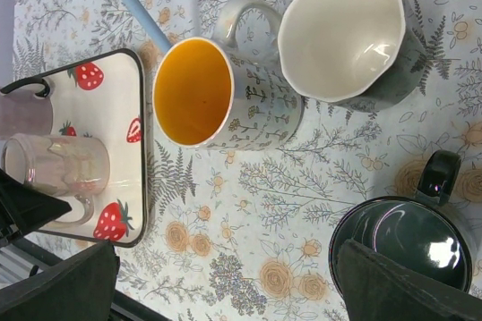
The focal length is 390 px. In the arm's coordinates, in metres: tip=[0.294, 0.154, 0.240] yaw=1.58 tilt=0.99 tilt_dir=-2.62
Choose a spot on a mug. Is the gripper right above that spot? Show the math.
Mug: at (210, 98)
Going straight down, the gripper lands at: (357, 214)
Error right in the image: about -0.154 m
Error up in the image: about 0.101 m
Image right, in the arm's axes = (cos(yaw), sin(yaw)) = (cos(1.58), sin(1.58)) = (-0.009, 1.000)
Image up, in the arm's axes = (-sin(yaw), cos(yaw)) = (-1.000, -0.009)
Move = error right * image right + error up * image up = -0.154 * (-0.009, 1.000) + 0.101 * (-1.000, -0.009) = (-0.100, -0.155) m
Goal = tip + move = (0.294, 0.154) + (-0.100, -0.155) = (0.194, -0.001) m
Length of the move = sqrt((-0.100)^2 + (-0.155)^2) = 0.184 m
Lined up (within 0.02 m)? 0.184 >= 0.02, so no
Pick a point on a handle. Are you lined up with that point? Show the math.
Handle: at (442, 167)
Going straight down, the gripper lands at: (357, 214)
Error right in the image: about 0.049 m
Error up in the image: about 0.032 m
Image right, in the arm's axes = (cos(yaw), sin(yaw)) = (cos(1.58), sin(1.58)) = (-0.009, 1.000)
Image up, in the arm's axes = (-sin(yaw), cos(yaw)) = (-1.000, -0.009)
Move = error right * image right + error up * image up = 0.049 * (-0.009, 1.000) + 0.032 * (-1.000, -0.009) = (-0.032, 0.049) m
Goal = tip + move = (0.294, 0.154) + (-0.032, 0.049) = (0.262, 0.203) m
Length of the move = sqrt((-0.032)^2 + 0.049^2) = 0.059 m
Lined up (within 0.02 m)? 0.059 >= 0.02, so no
